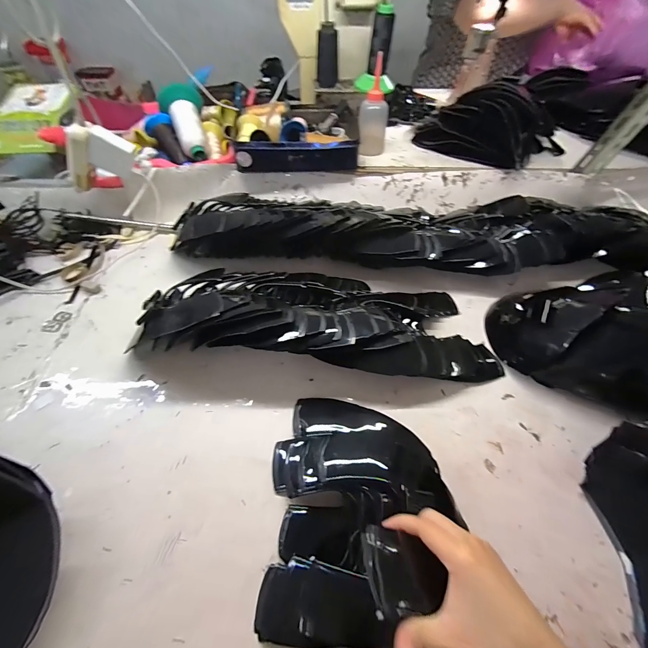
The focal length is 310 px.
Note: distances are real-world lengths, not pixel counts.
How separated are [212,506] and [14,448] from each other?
10.68 inches

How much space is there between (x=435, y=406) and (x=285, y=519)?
9.15 inches

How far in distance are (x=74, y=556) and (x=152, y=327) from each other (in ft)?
0.84

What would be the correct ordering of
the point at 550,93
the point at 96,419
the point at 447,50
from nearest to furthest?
the point at 96,419 → the point at 550,93 → the point at 447,50

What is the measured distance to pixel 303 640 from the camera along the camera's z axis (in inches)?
11.12

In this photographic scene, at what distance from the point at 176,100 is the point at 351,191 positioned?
15.80 inches

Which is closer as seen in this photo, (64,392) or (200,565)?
(200,565)

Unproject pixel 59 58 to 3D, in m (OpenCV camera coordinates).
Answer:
(-0.409, -0.410, 0.485)

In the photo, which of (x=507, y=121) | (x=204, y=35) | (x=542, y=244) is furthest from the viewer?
(x=204, y=35)

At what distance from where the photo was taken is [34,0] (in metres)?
0.44

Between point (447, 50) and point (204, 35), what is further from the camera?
point (204, 35)

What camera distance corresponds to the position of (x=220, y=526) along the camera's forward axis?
339 mm

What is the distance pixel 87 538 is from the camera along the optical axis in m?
0.33

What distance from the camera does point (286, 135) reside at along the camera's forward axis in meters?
0.65

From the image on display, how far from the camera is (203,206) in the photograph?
615 mm

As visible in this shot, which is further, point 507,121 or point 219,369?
point 507,121

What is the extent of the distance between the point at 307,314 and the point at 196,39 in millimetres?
1714

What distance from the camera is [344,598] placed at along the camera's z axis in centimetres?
30.0

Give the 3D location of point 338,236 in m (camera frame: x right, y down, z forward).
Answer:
(0.026, -0.154, 0.551)

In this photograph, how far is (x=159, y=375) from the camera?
1.482 ft

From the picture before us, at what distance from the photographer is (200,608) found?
297mm

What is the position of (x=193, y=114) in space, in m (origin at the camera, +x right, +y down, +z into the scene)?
(-0.271, -0.435, 0.652)

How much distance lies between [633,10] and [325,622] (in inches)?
49.43
